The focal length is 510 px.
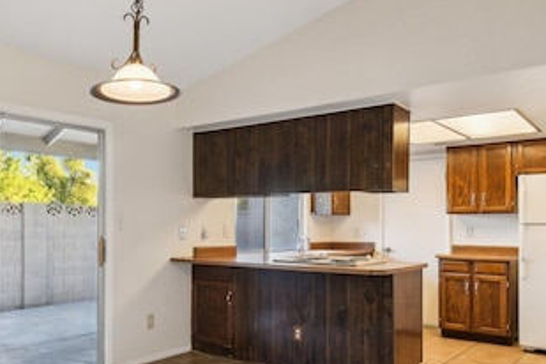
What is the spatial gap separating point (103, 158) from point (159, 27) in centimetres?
121

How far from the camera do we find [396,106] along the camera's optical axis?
160 inches

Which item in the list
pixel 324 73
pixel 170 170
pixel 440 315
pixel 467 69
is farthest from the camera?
pixel 440 315

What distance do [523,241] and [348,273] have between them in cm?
229

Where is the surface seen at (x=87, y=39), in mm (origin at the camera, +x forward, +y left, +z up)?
(3752, 1386, 1050)

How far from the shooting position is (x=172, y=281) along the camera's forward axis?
4879 mm

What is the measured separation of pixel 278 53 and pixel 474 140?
2.63 meters

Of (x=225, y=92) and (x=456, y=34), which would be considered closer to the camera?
(x=456, y=34)

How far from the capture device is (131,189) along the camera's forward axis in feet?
14.7

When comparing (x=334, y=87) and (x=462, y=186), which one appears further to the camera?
(x=462, y=186)

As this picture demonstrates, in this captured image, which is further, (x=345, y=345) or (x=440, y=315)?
(x=440, y=315)

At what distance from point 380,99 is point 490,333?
124 inches

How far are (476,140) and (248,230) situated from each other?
266cm

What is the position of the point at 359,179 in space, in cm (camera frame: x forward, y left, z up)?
(411, -66, 1)

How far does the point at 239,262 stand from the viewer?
4.71 metres

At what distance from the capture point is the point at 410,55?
11.9 ft

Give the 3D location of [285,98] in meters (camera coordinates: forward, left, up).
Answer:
(4.25, -0.08, 0.67)

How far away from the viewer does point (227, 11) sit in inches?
151

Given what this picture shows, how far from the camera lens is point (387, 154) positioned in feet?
13.1

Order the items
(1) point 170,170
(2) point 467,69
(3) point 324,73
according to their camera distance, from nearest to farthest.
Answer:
(2) point 467,69, (3) point 324,73, (1) point 170,170

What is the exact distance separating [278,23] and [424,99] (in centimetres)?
126

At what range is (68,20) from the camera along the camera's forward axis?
3487mm

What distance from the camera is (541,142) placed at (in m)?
5.67
